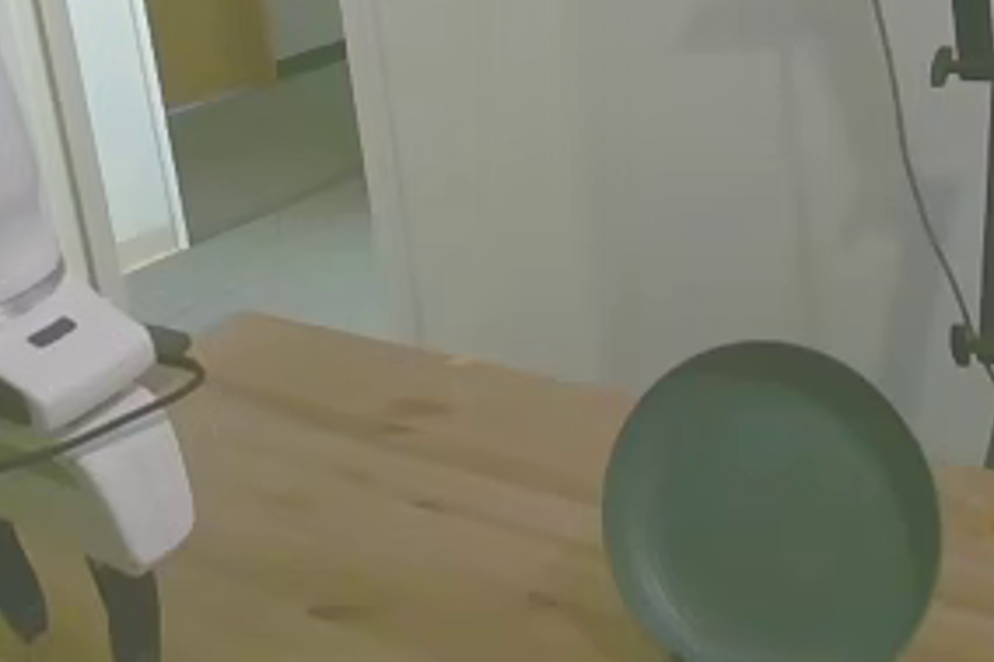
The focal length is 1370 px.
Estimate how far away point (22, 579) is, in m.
0.719
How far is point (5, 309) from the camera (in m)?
0.596
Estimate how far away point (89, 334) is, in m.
0.604
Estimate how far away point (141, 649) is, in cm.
66.7
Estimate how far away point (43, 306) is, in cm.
61.0
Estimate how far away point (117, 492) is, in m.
0.585
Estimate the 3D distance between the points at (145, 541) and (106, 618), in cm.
7.7
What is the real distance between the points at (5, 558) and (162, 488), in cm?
16.0
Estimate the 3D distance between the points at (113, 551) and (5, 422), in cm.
7.5
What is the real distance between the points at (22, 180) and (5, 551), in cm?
22.6
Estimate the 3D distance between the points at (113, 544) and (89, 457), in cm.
4.7
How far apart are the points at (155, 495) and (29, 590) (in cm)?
17.3
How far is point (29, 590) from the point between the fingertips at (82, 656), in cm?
4.7
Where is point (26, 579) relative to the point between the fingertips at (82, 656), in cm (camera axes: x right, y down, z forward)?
-3.4, -3.5, 1.6
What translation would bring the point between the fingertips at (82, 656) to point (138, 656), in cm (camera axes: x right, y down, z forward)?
3.7, -1.4, -3.8
